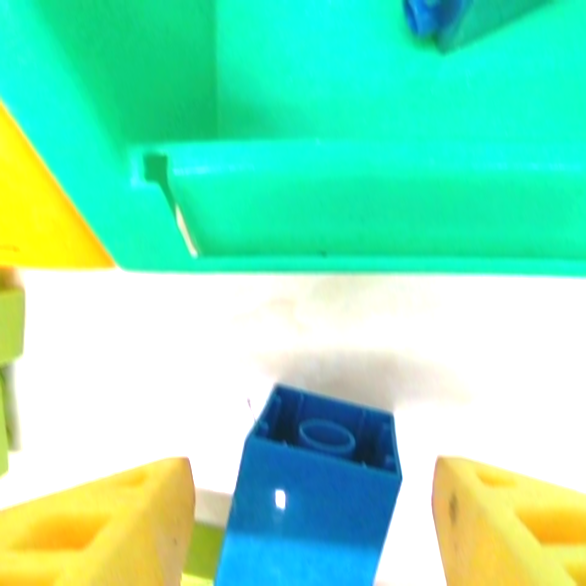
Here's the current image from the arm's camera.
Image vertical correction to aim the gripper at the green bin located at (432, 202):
up
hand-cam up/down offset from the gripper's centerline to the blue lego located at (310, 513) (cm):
down by 0.7
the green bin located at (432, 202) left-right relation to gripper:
right
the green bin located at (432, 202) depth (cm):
7.3
